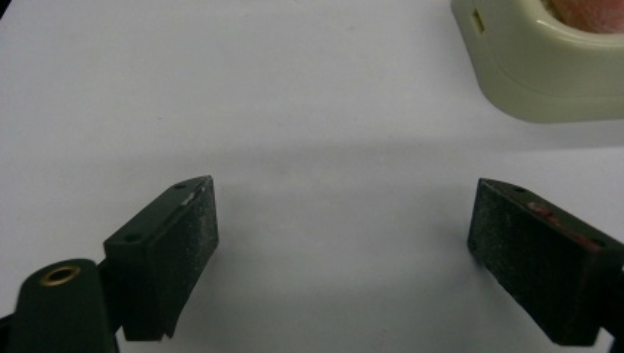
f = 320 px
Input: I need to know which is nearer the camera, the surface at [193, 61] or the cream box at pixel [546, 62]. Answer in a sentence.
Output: In this photo, of the surface at [193, 61] and the cream box at pixel [546, 62], the one closer to the camera is the cream box at pixel [546, 62].
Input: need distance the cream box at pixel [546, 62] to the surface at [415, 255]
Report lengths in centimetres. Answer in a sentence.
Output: As the crow flies, the cream box at pixel [546, 62] to the surface at [415, 255] is 7.5 cm.
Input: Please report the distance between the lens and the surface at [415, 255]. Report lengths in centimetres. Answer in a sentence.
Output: Measured from the camera, the surface at [415, 255] is 10.0 cm away.
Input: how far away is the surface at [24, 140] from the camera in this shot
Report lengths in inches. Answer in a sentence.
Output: The distance from the camera to the surface at [24, 140] is 5.1 in.
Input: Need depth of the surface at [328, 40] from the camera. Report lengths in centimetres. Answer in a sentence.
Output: The surface at [328, 40] is at a depth of 14.6 cm.
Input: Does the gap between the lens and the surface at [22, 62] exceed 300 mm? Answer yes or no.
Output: No.
